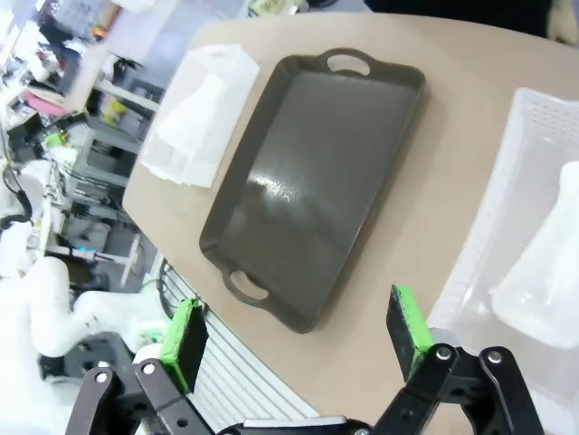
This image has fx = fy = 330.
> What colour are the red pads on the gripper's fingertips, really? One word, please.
Green
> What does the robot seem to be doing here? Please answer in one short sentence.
It seems to be getting ready to handle items on a table.
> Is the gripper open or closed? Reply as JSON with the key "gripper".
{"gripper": "open"}
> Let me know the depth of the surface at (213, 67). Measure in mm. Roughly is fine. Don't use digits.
Seven hundred twelve millimetres.
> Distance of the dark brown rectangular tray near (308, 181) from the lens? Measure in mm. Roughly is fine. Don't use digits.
Four hundred eighty-eight millimetres.
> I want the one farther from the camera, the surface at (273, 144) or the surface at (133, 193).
The surface at (133, 193).
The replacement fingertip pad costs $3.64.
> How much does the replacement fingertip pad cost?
It costs $3.64.
